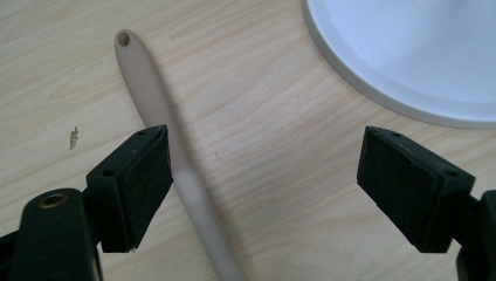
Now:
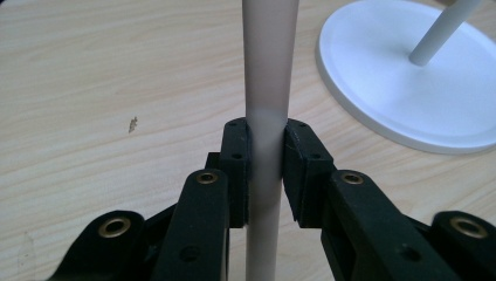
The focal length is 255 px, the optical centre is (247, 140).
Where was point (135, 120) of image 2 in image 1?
[75, 131]
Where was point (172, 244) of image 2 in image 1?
on the gripper
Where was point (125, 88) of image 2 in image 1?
[59, 89]
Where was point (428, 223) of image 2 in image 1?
hidden
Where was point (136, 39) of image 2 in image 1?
[63, 15]
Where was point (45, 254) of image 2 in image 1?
out of view
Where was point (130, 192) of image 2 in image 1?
hidden
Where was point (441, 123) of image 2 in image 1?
[486, 83]
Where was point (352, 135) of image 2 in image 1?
[352, 115]
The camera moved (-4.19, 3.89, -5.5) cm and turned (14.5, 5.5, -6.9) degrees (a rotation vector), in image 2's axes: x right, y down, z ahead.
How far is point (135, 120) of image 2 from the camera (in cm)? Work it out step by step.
Match in image 1: (75, 131)
Lens distortion: small
Without the rotation = (75, 131) rotated by (-14.5, -5.5, 6.9) degrees = (33, 174)
Shift in x = 33 - 135 = -102 px
Pixels from centre = 33 - 247 = -214 px
Depth = (focal length * move right - pixels from centre * move ahead) / shift = (255 * (-4.19) - (-214) * (-5.5)) / (-102) = (-1068.45 - 1177) / (-102) = -2245.45 / (-102) = 22.0 cm
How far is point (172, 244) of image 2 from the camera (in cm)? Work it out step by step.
Match in image 1: it moves with the camera, so can't triangulate
Depth by eye ≈ 5.3 cm
